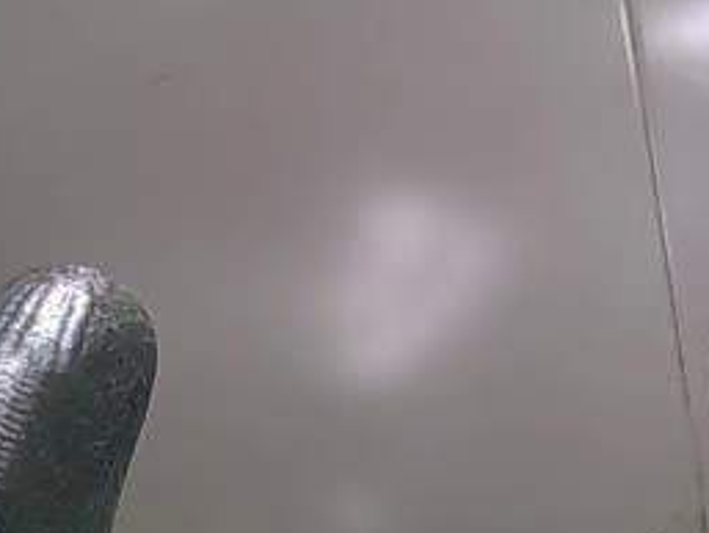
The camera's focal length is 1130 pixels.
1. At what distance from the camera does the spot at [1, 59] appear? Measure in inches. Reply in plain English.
Seen from the camera, the spot at [1, 59] lies at a depth of 6.4 inches.
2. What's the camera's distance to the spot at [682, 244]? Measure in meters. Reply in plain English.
From the viewpoint of this photo, the spot at [682, 244] is 0.310 meters away.
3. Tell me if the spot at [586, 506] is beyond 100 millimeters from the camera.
Yes
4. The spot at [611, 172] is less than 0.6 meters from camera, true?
Yes
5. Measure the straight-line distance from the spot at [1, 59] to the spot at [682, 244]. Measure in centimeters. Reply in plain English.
Going straight from the spot at [1, 59] to the spot at [682, 244] covers 20.6 centimeters.
